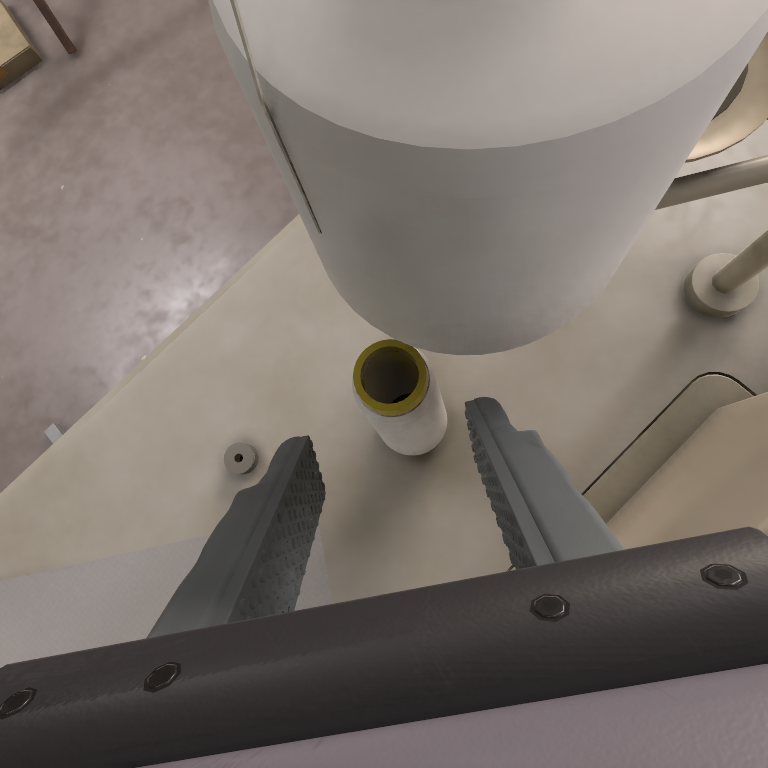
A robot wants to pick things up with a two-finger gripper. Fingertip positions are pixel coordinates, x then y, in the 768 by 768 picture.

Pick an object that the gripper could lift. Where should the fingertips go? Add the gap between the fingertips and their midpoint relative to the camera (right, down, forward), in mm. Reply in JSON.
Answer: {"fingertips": [[235, 490], [250, 428]], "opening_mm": 43, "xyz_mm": [-96, 51, 352]}

